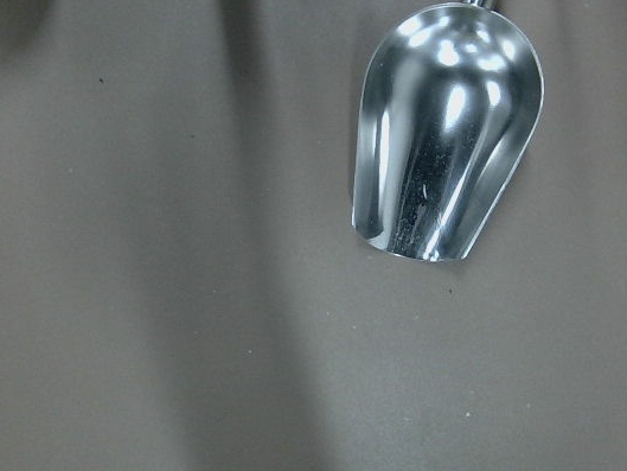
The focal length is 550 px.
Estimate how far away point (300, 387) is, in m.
0.346
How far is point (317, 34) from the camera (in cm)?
33.4
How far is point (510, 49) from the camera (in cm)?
29.6
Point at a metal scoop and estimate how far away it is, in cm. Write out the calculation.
Location: (452, 102)
Edge pixels: (366, 76), (541, 101)
Span in pixels = √((541 - 366)² + (101 - 76)²) = 177 px
Actual span ≈ 9.8 cm
Depth = focal length · actual span / span in pixels = 550 · 9.8 / 177 = 30.5 cm
